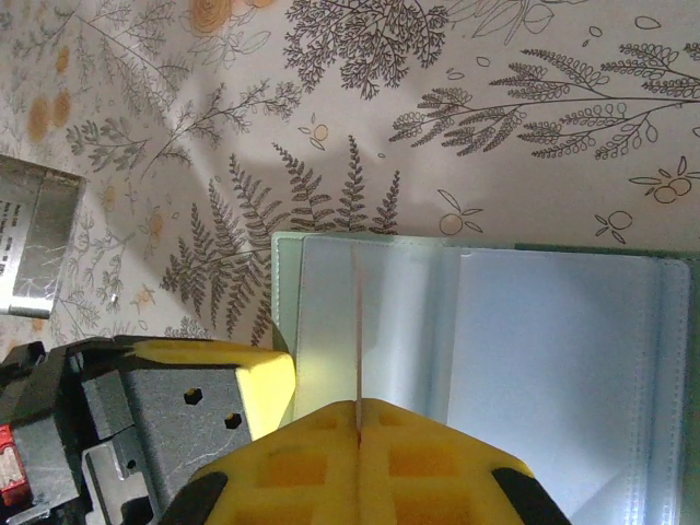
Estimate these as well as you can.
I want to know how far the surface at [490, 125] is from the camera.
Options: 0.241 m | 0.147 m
0.147 m

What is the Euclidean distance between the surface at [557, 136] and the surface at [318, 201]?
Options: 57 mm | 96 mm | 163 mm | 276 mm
96 mm

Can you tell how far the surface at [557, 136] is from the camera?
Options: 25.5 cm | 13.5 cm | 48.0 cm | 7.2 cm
13.5 cm

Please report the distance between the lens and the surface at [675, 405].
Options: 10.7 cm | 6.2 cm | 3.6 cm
10.7 cm

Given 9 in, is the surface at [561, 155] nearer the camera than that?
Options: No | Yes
Yes

